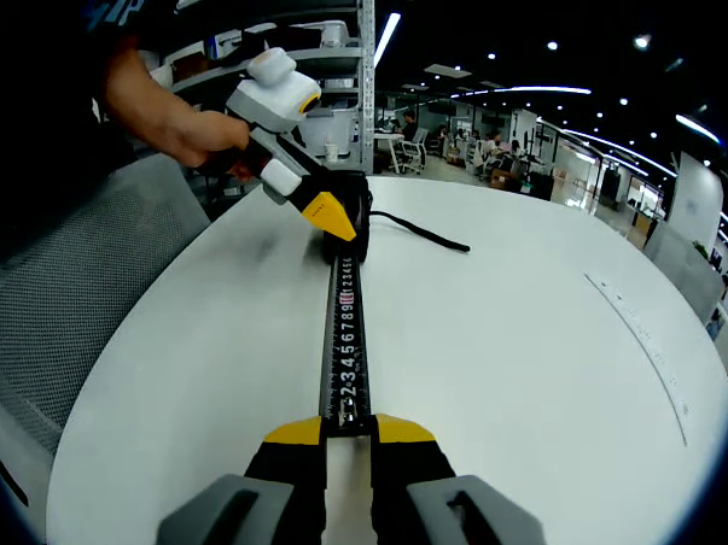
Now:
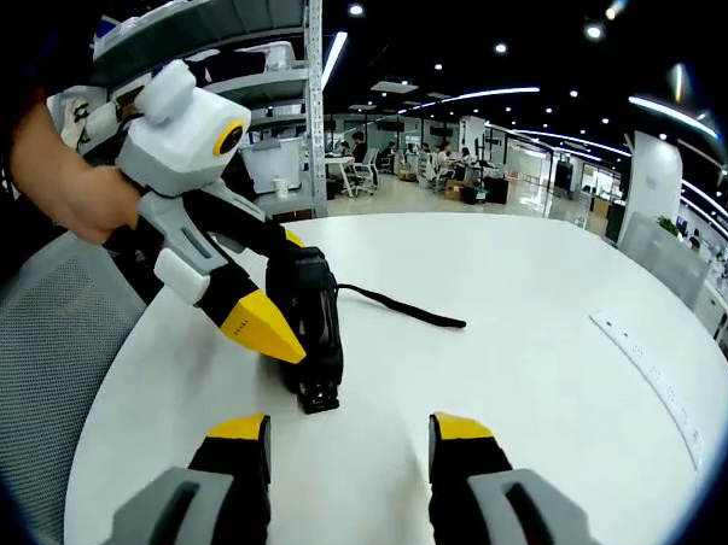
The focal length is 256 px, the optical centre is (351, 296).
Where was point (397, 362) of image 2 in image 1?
[413, 263]
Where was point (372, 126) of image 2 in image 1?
[424, 106]
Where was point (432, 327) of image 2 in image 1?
[445, 249]
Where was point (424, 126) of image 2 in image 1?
[476, 113]
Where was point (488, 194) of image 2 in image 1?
[532, 189]
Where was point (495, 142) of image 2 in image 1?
[546, 139]
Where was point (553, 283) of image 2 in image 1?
[561, 249]
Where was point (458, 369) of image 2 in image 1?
[459, 275]
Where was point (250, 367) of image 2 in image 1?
[300, 255]
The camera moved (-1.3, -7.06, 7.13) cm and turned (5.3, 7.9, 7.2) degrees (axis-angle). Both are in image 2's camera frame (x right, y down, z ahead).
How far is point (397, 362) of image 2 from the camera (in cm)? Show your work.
In image 1: (413, 263)
Lens distortion: small
With the camera's turn undone = (413, 263) rotated by (-5.3, -7.9, -7.2) degrees = (373, 282)
Parallax in y = 282 − 362 = -80 px
Pixels from centre = 282 − 296 = -14 px
Depth = (focal length × move down − pixels from centre × move ahead) / parallax = (256 × (-7.06) − (-14) × 7.13) / (-80) = (-1807.36 − (-99.82)) / (-80) = -1707.54 / (-80) = 21.3 cm
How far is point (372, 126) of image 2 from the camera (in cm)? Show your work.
In image 1: (424, 106)
Lens distortion: too large to triangulate
Estimated depth ≈ 515.4 cm
